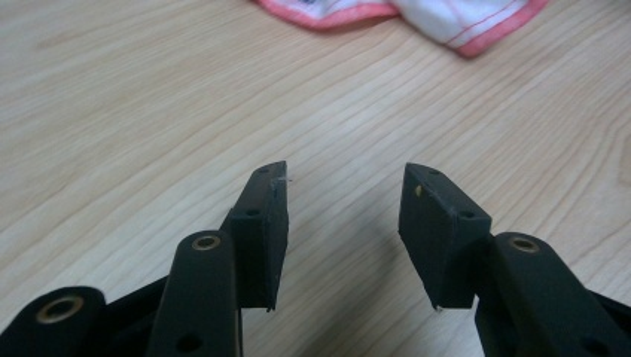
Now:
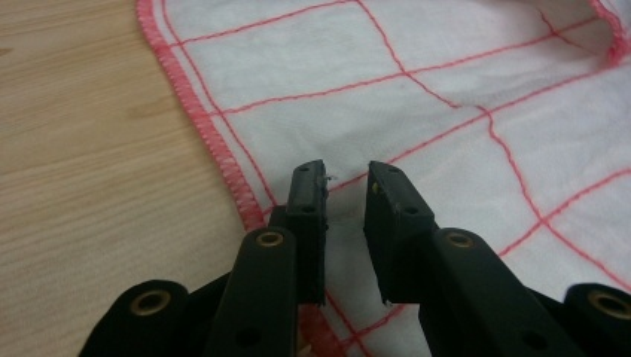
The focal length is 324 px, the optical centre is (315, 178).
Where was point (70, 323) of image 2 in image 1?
out of view
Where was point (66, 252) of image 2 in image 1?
out of view
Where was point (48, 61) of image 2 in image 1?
out of view
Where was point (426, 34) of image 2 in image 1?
out of view
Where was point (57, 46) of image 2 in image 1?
out of view
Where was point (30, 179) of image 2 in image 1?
out of view
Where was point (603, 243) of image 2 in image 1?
[396, 67]
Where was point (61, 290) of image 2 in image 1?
out of view
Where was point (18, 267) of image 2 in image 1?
out of view
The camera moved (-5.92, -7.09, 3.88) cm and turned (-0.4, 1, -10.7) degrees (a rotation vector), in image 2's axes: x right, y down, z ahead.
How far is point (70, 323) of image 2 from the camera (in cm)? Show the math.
Same point in image 1: out of view, so can't triangulate
Depth ≈ 9.1 cm
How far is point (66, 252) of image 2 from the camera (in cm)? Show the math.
Same point in image 1: out of view, so can't triangulate
Depth ≈ 10.0 cm
